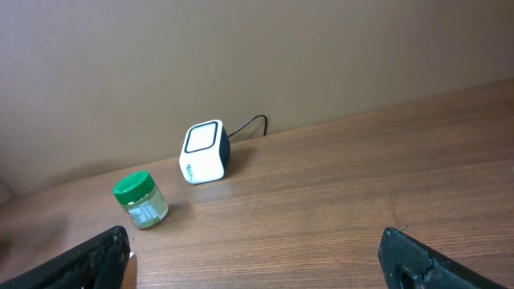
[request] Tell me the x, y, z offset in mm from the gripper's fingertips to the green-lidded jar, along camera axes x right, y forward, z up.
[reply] (-192, 331, -45)
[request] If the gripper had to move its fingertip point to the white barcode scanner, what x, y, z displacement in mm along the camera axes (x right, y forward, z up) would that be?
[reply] (-97, 429, 26)
